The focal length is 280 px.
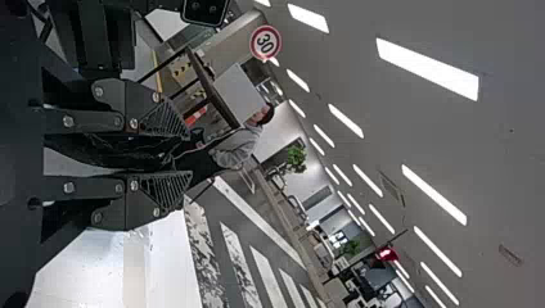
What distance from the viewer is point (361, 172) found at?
7.37 meters

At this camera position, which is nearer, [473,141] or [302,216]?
[473,141]

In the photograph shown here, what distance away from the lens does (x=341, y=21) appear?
3.98 metres

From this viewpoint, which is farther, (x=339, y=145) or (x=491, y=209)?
(x=339, y=145)

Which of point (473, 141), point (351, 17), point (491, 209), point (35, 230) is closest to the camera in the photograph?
point (35, 230)

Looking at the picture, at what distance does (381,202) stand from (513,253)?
3.90m

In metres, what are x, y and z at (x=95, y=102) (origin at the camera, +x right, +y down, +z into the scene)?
(-0.097, -0.027, 0.148)

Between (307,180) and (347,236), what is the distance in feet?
6.77

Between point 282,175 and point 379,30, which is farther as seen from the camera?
point 282,175

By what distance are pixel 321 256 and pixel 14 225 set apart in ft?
27.82

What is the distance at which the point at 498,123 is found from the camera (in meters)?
2.40

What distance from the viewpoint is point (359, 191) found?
26.309 feet

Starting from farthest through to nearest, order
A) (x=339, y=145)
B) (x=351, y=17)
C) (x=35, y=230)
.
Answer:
(x=339, y=145), (x=351, y=17), (x=35, y=230)

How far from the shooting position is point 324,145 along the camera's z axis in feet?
27.33

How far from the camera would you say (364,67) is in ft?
13.55

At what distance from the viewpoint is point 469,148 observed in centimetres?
294.2

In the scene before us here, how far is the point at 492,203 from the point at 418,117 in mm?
1285

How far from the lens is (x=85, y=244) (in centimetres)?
40.8

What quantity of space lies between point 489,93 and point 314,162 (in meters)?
6.46

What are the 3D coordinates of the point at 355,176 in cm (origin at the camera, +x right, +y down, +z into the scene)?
(216.4, 65.5, 769.9)

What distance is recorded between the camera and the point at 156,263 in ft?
1.74

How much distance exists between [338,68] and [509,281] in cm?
411.2

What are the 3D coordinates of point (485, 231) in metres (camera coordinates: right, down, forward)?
(2.751, 1.045, 3.651)
